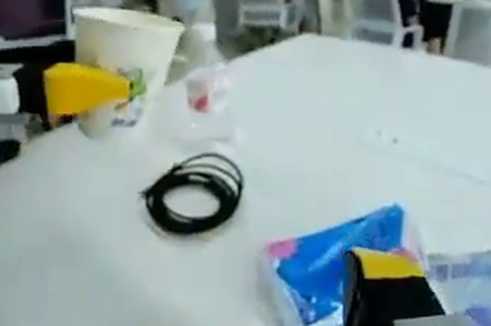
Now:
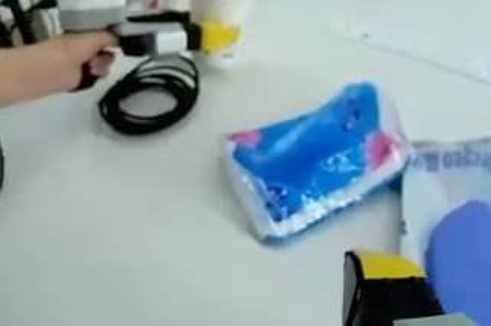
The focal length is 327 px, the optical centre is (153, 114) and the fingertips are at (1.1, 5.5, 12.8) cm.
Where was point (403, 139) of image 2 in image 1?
[421, 254]
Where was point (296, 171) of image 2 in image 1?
[326, 283]
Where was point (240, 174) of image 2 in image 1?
[278, 284]
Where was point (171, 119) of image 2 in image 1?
[214, 221]
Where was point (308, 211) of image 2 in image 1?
[334, 316]
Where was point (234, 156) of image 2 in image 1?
[276, 270]
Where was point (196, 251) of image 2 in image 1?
out of view
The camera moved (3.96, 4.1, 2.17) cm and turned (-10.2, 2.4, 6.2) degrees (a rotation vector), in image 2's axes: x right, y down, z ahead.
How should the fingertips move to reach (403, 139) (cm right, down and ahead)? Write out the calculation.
Match in image 1: (421, 254)
Lens distortion: too large to triangulate
Estimated depth ≈ 19.1 cm
Right of the camera ≈ 18.7 cm
Down from the camera ≈ 1.9 cm
From the fingertips = (right, down, depth) − fingertips = (18.7, 1.9, 19.1) − (1.1, 5.5, 12.8) = (17.6, -3.6, 6.3) cm
Between the fingers? no
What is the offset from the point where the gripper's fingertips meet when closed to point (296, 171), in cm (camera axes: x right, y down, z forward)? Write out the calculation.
Match in image 1: (326, 283)
Lens distortion: too large to triangulate
Estimated depth ≈ 21.0 cm
Right of the camera ≈ 10.0 cm
Down from the camera ≈ 4.0 cm
From the fingertips = (right, down, depth) − fingertips = (10.0, 4.0, 21.0) − (1.1, 5.5, 12.8) = (8.9, -1.5, 8.2) cm
Between the fingers? no
